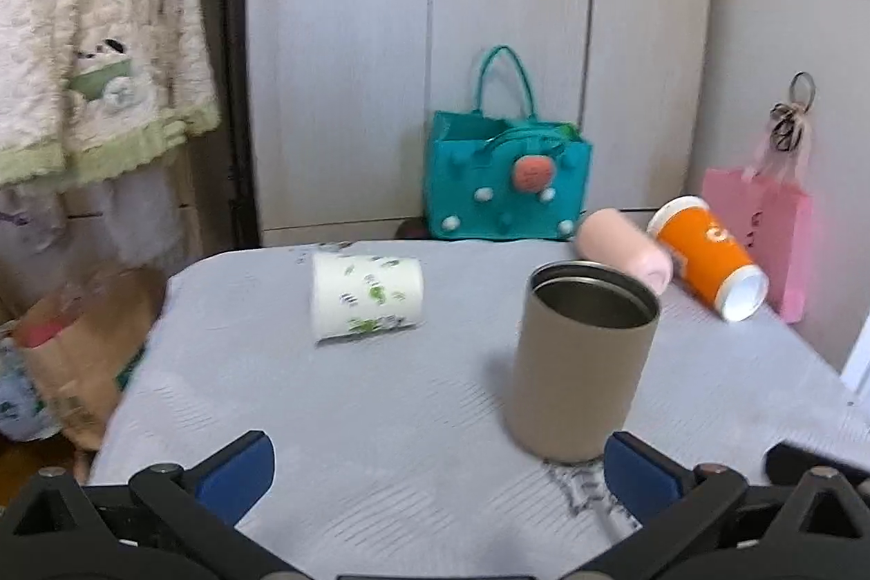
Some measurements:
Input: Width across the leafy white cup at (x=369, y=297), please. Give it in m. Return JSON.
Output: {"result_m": 0.085}
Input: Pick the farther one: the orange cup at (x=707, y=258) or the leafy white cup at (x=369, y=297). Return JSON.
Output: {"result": "orange cup"}
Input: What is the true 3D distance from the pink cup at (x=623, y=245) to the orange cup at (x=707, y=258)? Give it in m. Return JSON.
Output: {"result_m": 0.096}
